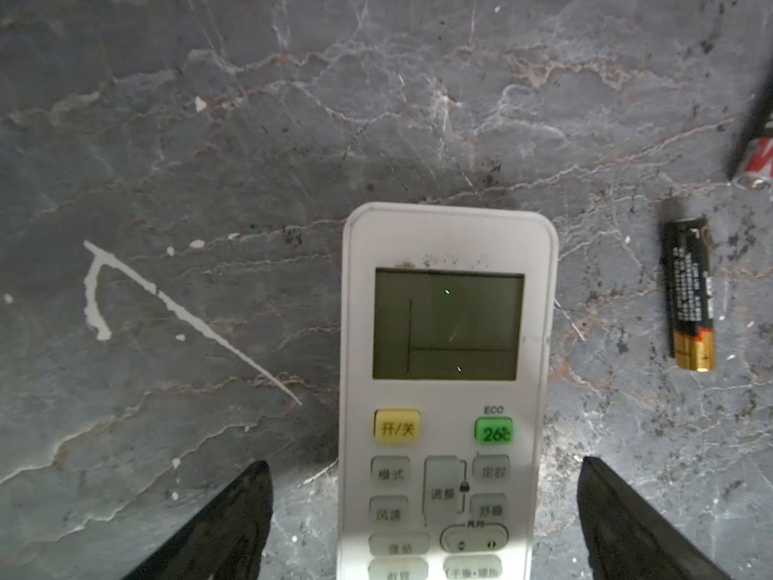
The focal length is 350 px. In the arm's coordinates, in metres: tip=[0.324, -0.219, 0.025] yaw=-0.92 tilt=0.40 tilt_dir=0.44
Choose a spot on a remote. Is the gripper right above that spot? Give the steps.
Remote: pixel (447, 399)
Where the gripper would land: (423, 484)
Error right in the image ≈ 0.006 m
Error up in the image ≈ 0.022 m
Image right, in the arm's axes = (cos(yaw), sin(yaw)) = (cos(-0.92), sin(-0.92)) = (0.606, -0.796)
Image up, in the arm's axes = (-sin(yaw), cos(yaw)) = (0.796, 0.606)
Move = error right × image right + error up × image up = 0.006 × (0.606, -0.796) + 0.022 × (0.796, 0.606) = (0.021, 0.009) m
Goal = tip + move = (0.324, -0.219) + (0.021, 0.009) = (0.345, -0.210) m
Distance to move = √(0.021² + 0.009²) = 0.023 m
Lined up (within 0.02 m)? 0.023 ≥ 0.02, so no
